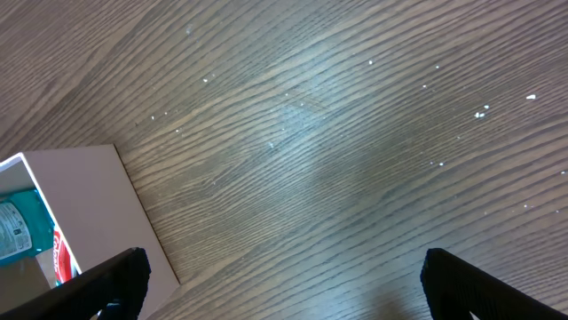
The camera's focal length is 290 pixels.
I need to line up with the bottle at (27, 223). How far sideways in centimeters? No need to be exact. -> The lateral offset of the bottle at (27, 223) from the gripper fingertips is 29 cm left.
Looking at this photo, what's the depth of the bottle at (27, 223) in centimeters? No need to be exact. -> The bottle at (27, 223) lies at roughly 33 cm from the camera.
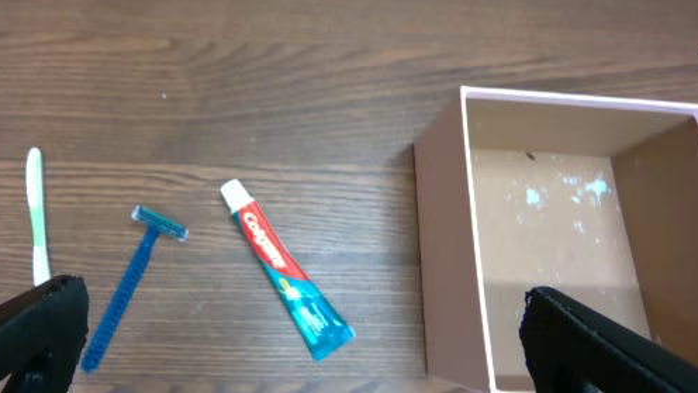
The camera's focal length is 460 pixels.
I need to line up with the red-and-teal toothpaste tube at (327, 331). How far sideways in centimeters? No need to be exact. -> The lateral offset of the red-and-teal toothpaste tube from the gripper fingertips is 2 cm right.
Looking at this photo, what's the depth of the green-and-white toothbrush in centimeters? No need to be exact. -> The green-and-white toothbrush lies at roughly 36 cm from the camera.
